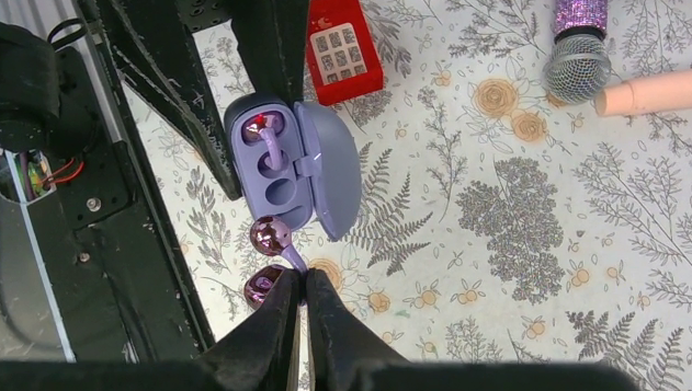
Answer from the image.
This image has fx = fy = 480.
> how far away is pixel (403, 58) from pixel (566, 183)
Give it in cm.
19.2 cm
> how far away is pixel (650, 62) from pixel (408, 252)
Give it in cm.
28.2 cm
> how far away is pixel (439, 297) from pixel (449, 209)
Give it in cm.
8.0 cm
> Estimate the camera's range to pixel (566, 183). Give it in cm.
44.3 cm
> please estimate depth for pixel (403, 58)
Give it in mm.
481 mm
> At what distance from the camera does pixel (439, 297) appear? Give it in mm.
426 mm
